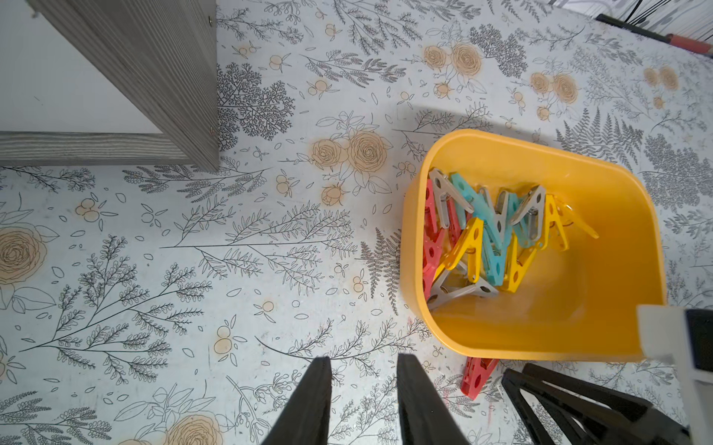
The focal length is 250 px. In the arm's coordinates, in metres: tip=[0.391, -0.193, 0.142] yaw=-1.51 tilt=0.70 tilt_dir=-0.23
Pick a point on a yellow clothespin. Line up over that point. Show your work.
Yellow clothespin: pixel (518, 263)
Going straight down, the gripper lands at: (324, 314)
Gap right in the image ≈ 0.194 m
Gap up in the image ≈ 0.041 m
Image right, in the arm's axes = (cos(yaw), sin(yaw)) = (cos(-1.51), sin(-1.51)) = (0.061, -0.998)
Image up, in the arm's axes = (-sin(yaw), cos(yaw)) = (0.998, 0.061)
Move = gap right × image right + gap up × image up = 0.194 × (0.061, -0.998) + 0.041 × (0.998, 0.061) = (0.053, -0.191) m
Target = tip + move = (0.391, -0.193) + (0.053, -0.191) = (0.444, -0.384) m
Distance to move = √(0.053² + (-0.191)²) = 0.198 m
Lined up already (within 0.02 m)? 0.198 ≥ 0.02, so no
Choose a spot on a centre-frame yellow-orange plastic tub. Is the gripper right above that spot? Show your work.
Centre-frame yellow-orange plastic tub: pixel (568, 317)
Going straight down, the gripper lands at: (324, 314)
Gap right in the image ≈ 0.259 m
Gap up in the image ≈ -0.012 m
Image right, in the arm's axes = (cos(yaw), sin(yaw)) = (cos(-1.51), sin(-1.51)) = (0.061, -0.998)
Image up, in the arm's axes = (-sin(yaw), cos(yaw)) = (0.998, 0.061)
Move = gap right × image right + gap up × image up = 0.259 × (0.061, -0.998) + (-0.012) × (0.998, 0.061) = (0.004, -0.259) m
Target = tip + move = (0.391, -0.193) + (0.004, -0.259) = (0.395, -0.452) m
Distance to move = √(0.004² + (-0.259)²) = 0.259 m
Lined up (within 0.02 m)? 0.259 ≥ 0.02, so no
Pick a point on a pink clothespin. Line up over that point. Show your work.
Pink clothespin: pixel (432, 246)
Going straight down, the gripper lands at: (324, 314)
Gap right in the image ≈ 0.095 m
Gap up in the image ≈ 0.055 m
Image right, in the arm's axes = (cos(yaw), sin(yaw)) = (cos(-1.51), sin(-1.51)) = (0.061, -0.998)
Image up, in the arm's axes = (-sin(yaw), cos(yaw)) = (0.998, 0.061)
Move = gap right × image right + gap up × image up = 0.095 × (0.061, -0.998) + 0.055 × (0.998, 0.061) = (0.061, -0.091) m
Target = tip + move = (0.391, -0.193) + (0.061, -0.091) = (0.452, -0.284) m
Distance to move = √(0.061² + (-0.091)²) = 0.110 m
Lined up already (within 0.02 m)? 0.110 ≥ 0.02, so no
